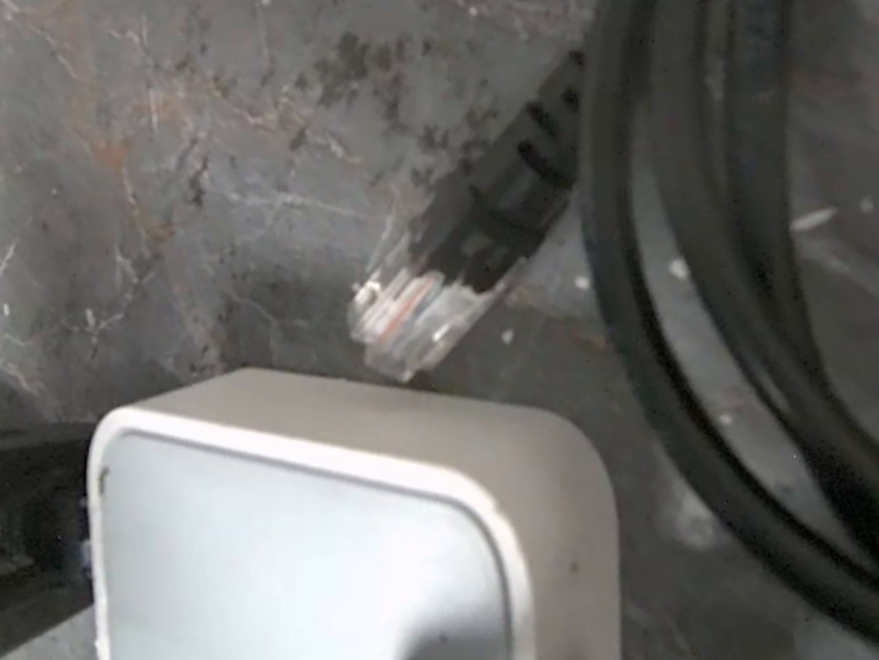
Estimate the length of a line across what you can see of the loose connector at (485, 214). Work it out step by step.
True size ≈ 1.3 cm
Opposite edges: (446, 181), (534, 255)
Apparent size = √((534 - 446)² + (255 - 181)²) = 115 px
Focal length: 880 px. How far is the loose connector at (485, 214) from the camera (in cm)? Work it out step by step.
Depth = focal length · true size / apparent size = 880 · 1.3 / 115 = 9.9 cm
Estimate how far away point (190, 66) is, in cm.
13.8
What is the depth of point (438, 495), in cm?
9.0
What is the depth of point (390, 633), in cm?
9.4
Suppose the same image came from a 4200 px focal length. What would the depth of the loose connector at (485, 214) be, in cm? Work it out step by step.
Depth = focal length · true size / apparent size = 4200 · 1.3 / 115 = 47.5 cm
